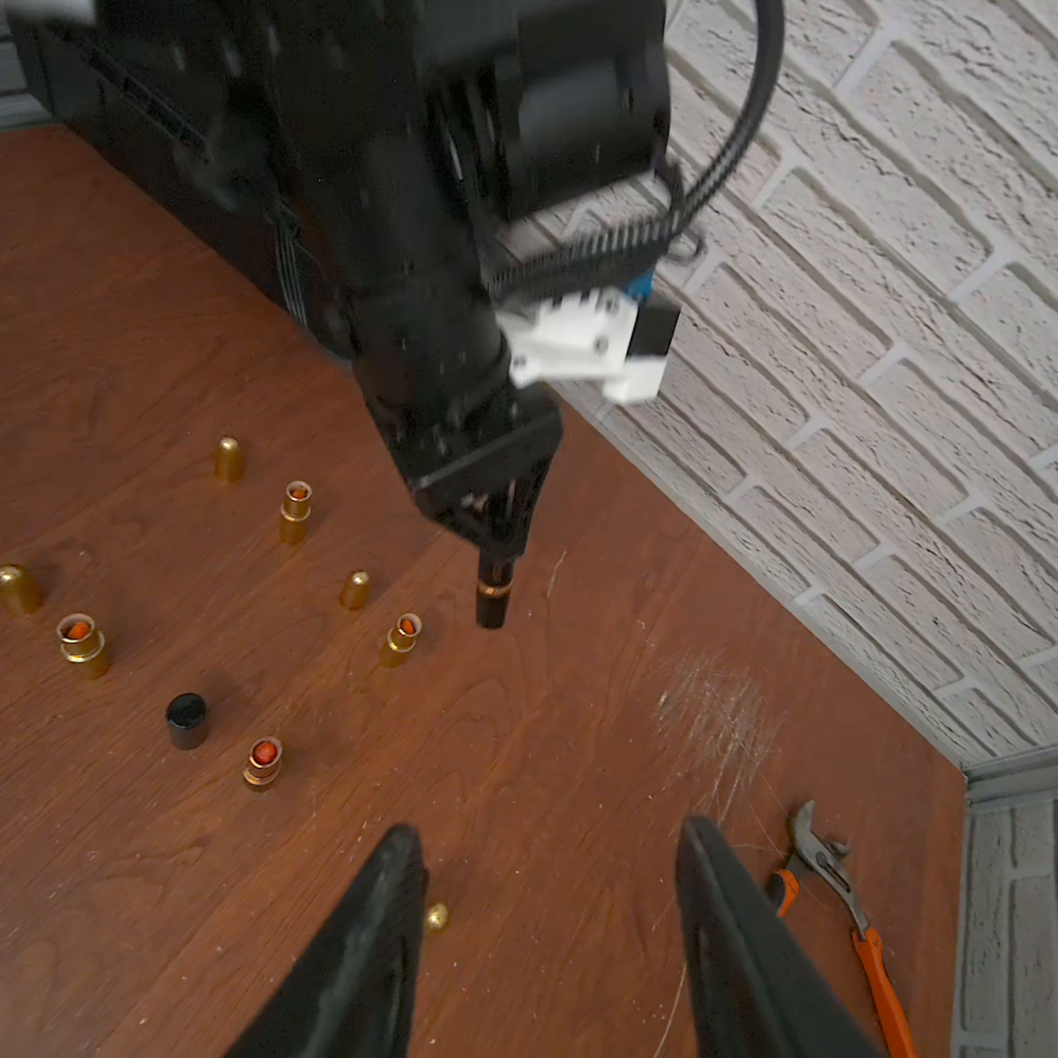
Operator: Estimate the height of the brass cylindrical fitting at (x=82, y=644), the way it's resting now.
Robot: 5.3cm.
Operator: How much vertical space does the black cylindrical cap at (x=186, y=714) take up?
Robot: 4.3cm.
